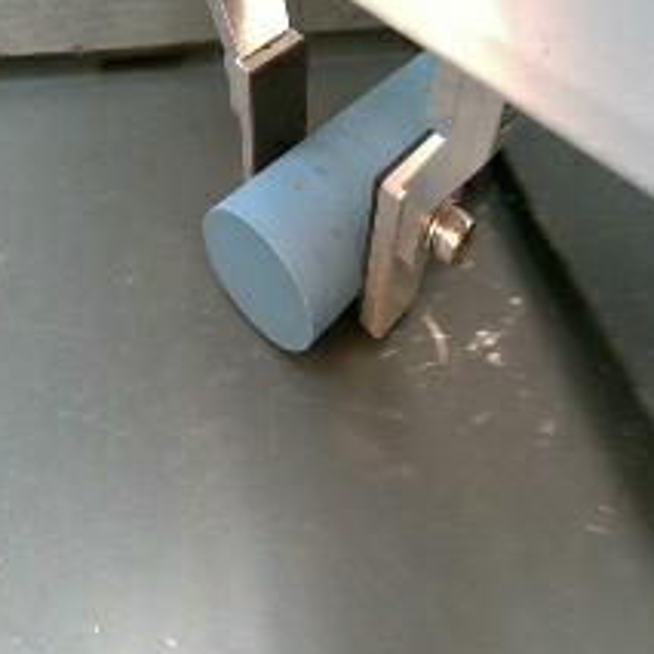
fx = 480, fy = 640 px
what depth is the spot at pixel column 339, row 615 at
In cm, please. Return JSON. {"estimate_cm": 10.2}
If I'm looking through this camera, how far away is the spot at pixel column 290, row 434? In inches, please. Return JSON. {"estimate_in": 4.9}
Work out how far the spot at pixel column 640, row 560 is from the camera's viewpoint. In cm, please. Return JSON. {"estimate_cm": 11.4}
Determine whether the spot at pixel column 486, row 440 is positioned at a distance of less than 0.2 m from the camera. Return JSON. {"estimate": true}
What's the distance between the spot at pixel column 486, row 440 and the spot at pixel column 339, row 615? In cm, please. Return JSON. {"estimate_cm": 5.2}
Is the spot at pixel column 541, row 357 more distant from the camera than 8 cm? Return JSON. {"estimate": true}
